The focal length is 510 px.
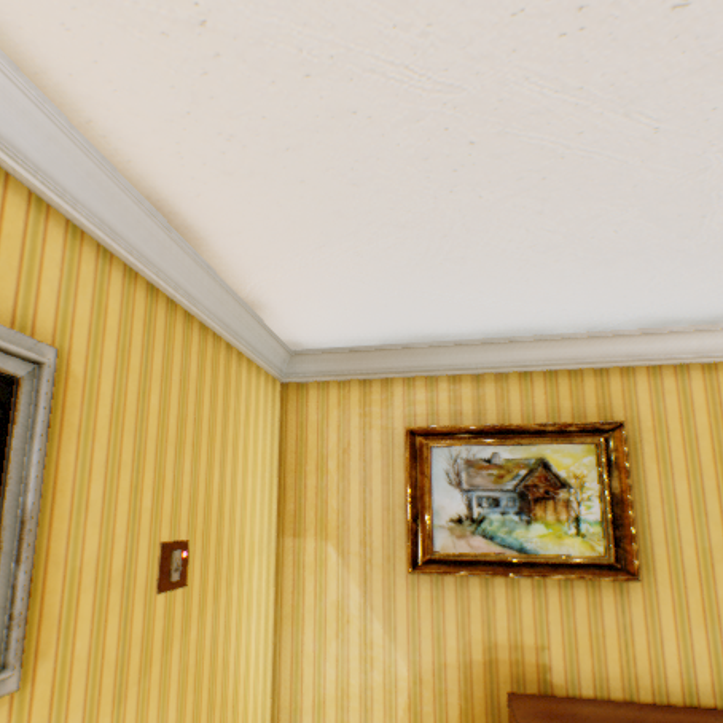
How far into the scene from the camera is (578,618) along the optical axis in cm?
311

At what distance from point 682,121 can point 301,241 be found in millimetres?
1438

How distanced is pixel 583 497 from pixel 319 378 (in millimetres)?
1976

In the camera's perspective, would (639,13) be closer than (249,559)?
Yes

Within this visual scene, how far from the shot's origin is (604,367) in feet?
11.6

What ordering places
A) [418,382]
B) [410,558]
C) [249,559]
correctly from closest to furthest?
[249,559] → [410,558] → [418,382]

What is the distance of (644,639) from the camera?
119 inches

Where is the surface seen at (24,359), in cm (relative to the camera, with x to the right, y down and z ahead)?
(-98, 0, 144)

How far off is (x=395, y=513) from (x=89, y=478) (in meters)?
2.22

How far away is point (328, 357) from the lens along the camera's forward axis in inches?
149

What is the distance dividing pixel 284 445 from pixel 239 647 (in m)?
1.42

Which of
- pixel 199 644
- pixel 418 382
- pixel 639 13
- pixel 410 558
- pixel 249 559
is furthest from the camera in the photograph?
pixel 418 382

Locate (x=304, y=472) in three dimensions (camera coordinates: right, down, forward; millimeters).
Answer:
(-422, 825, 3662)

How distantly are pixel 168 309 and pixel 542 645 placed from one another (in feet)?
9.73

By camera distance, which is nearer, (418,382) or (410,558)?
(410,558)

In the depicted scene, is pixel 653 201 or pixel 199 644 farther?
pixel 199 644

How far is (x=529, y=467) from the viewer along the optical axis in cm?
341

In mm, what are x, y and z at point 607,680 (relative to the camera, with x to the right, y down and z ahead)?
(1492, 1948, 2988)

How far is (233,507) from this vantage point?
2.87 m

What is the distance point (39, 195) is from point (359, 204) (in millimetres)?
1126

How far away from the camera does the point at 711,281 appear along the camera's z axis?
284cm

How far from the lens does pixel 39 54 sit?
4.70 ft

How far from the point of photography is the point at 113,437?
73.6 inches
